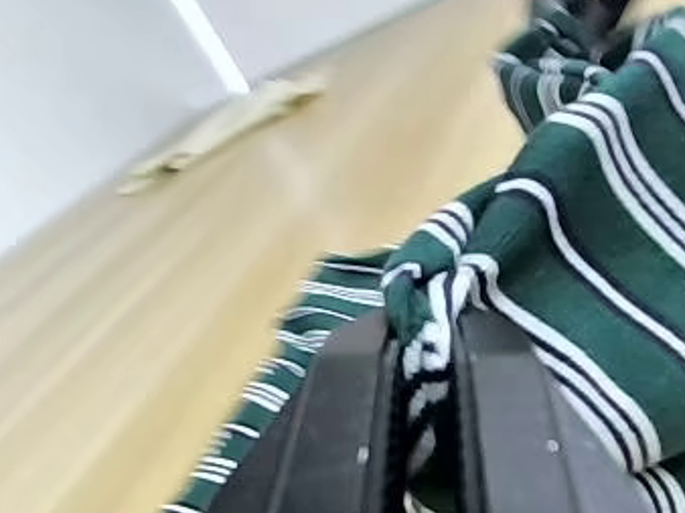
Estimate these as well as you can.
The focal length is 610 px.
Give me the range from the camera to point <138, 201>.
Maybe 0.778 meters.
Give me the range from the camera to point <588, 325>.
Maybe 0.103 meters.
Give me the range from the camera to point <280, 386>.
Maybe 0.294 meters.
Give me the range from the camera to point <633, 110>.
Maybe 0.108 meters.
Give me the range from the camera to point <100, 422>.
Maybe 0.359 meters.
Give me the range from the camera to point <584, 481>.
Maybe 0.060 meters.
